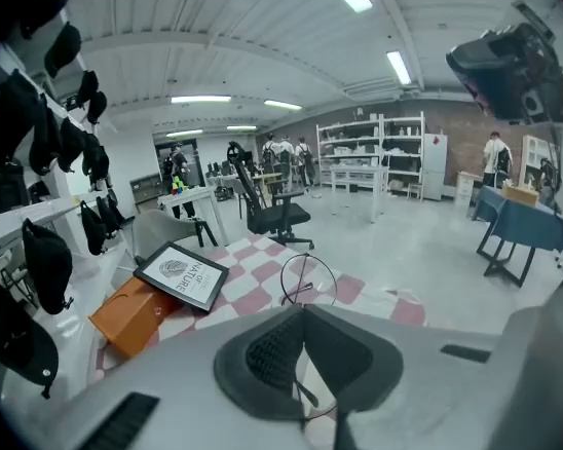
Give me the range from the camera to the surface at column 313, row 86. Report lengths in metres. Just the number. 3.051
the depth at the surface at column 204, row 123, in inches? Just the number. 180.4
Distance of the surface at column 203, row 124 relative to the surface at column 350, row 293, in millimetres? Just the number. 6250
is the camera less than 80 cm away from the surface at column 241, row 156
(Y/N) N.
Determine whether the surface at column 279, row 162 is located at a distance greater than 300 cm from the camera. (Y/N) Y.
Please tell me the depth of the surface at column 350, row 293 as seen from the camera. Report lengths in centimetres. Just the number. 30.4
